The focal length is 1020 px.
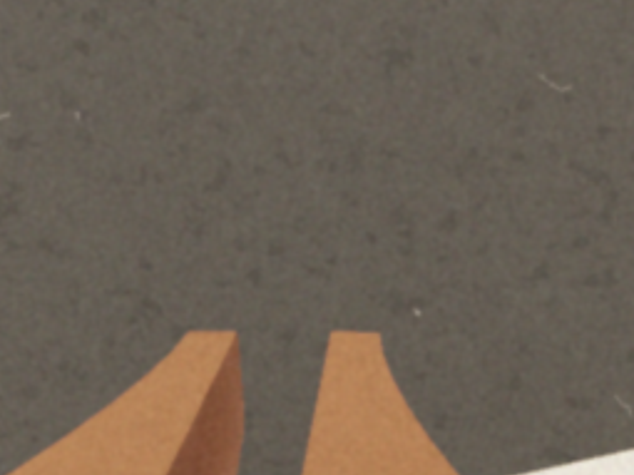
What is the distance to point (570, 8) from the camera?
0.520 feet

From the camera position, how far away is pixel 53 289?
0.628 ft

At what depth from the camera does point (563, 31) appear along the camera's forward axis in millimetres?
160

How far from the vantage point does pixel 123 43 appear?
16.9 centimetres

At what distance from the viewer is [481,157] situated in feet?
0.561
